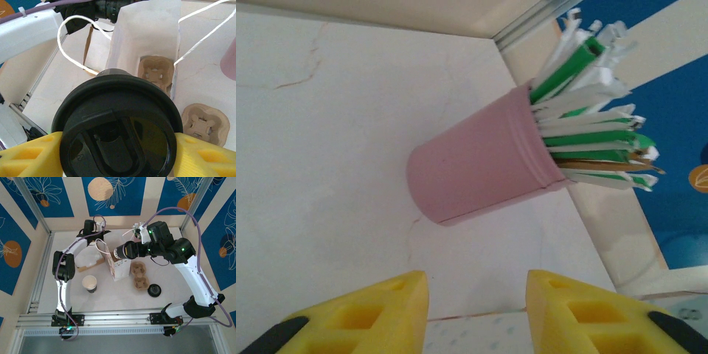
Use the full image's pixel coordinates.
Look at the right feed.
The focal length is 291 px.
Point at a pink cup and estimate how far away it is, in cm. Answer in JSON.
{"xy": [476, 173], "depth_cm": 26.3}
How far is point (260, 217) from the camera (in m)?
0.199
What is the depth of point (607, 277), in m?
0.697
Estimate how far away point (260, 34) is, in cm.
24.3
